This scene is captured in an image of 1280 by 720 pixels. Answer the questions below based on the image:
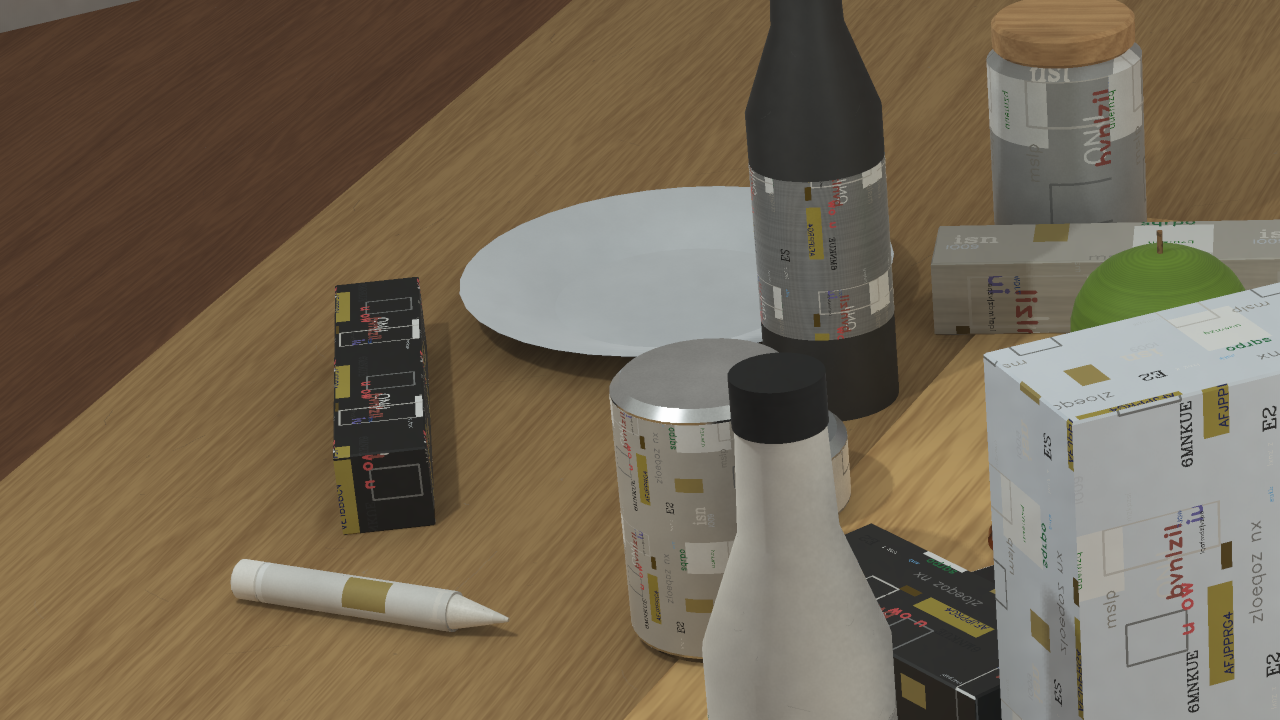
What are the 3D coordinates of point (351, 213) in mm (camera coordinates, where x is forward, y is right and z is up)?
(1896, -151, 77)

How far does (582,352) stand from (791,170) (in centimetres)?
15.2

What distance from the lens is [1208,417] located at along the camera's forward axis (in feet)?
3.543

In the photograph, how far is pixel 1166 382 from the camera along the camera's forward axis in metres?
1.083

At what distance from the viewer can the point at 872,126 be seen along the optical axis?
5.145 ft

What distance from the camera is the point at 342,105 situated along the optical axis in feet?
13.084

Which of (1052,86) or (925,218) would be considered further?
(925,218)

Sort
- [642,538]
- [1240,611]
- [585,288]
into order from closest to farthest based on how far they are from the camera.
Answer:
[1240,611] < [642,538] < [585,288]

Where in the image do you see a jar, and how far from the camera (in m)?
(1066, 114), 1.694 m

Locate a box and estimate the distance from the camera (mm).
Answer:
(382, 407), 1576 mm

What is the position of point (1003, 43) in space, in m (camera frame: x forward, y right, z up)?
(1.701, 0.171, 0.149)

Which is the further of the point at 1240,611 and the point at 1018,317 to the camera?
the point at 1018,317

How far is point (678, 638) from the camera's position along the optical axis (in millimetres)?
1412

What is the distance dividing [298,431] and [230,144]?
90.02 inches

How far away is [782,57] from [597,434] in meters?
0.193

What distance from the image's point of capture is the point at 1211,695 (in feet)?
3.667

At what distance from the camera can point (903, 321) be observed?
170.7cm

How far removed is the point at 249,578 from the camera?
1490 mm

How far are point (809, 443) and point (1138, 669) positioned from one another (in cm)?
12.2
